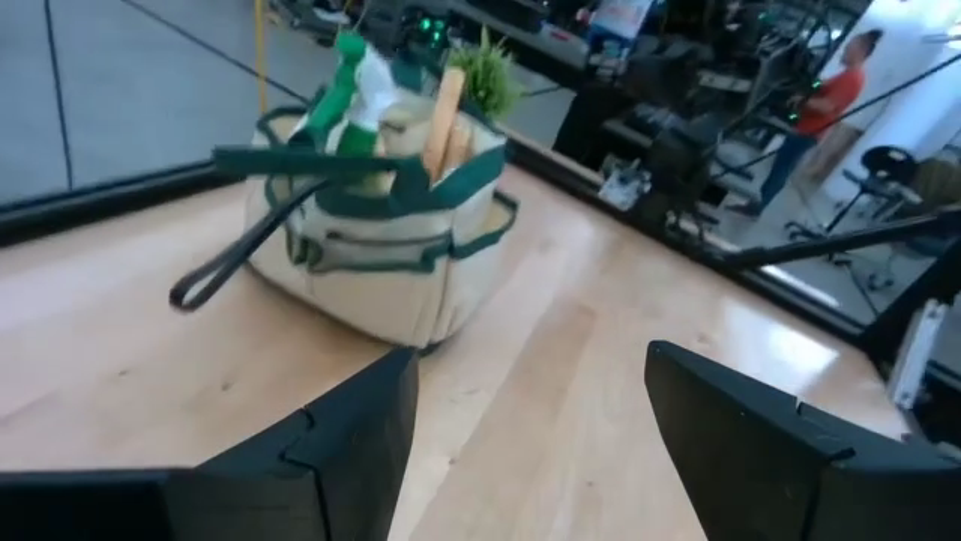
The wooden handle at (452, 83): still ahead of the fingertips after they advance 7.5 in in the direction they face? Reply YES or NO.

YES

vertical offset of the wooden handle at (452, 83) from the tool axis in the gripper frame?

2.6 in up

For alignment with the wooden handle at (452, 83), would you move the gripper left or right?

Left

